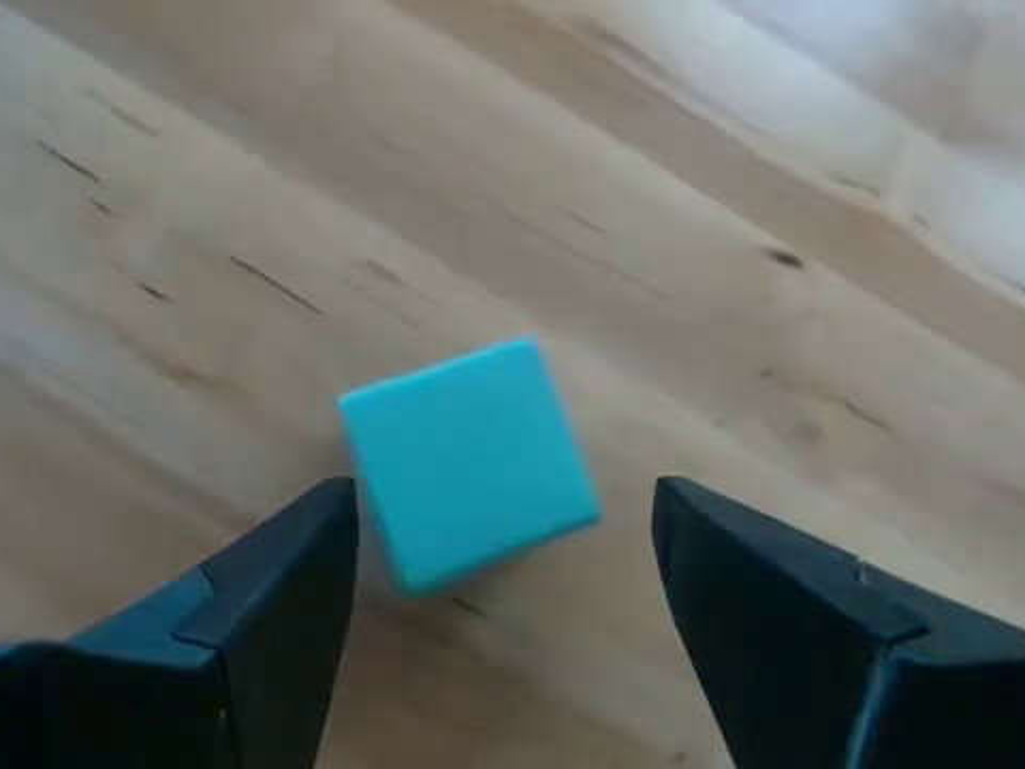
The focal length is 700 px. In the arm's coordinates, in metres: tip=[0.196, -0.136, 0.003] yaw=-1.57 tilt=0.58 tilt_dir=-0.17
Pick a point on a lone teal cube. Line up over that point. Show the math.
Lone teal cube: pixel (466, 462)
Going straight down, the gripper lands at: (518, 504)
Gap right in the image ~ -0.009 m
Gap up in the image ~ 0.006 m
Image right, in the arm's axes = (cos(yaw), sin(yaw)) = (cos(-1.57), sin(-1.57)) = (0.001, -1.000)
Image up, in the arm's axes = (-sin(yaw), cos(yaw)) = (1.000, 0.001)
Move = gap right * image right + gap up * image up = -0.009 * (0.001, -1.000) + 0.006 * (1.000, 0.001) = (0.006, 0.009) m
New position = tip + move = (0.196, -0.136) + (0.006, 0.009) = (0.202, -0.127) m
Distance to move = sqrt(0.006**2 + 0.009**2) = 0.011 m
Lined up before moving (within 0.02 m)? 0.011 < 0.02, so yes
